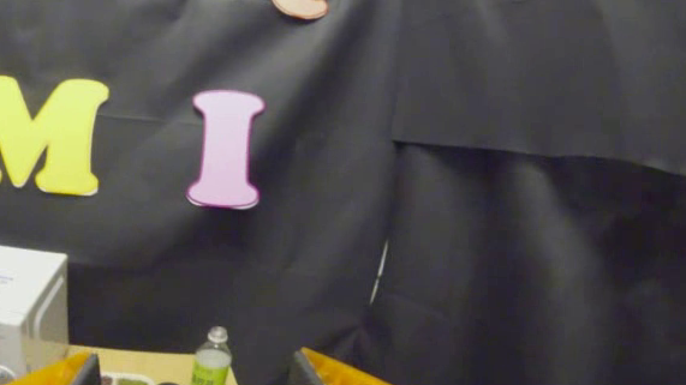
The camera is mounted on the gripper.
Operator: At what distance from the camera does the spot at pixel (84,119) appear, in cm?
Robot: 71.1 cm
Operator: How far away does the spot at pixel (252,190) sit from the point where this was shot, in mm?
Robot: 896 mm
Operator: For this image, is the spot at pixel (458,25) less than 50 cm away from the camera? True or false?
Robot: false
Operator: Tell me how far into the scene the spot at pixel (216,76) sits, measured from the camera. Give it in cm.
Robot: 85.1 cm
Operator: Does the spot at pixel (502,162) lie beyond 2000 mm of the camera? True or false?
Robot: false
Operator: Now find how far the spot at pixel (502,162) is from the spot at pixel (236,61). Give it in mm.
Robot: 665 mm
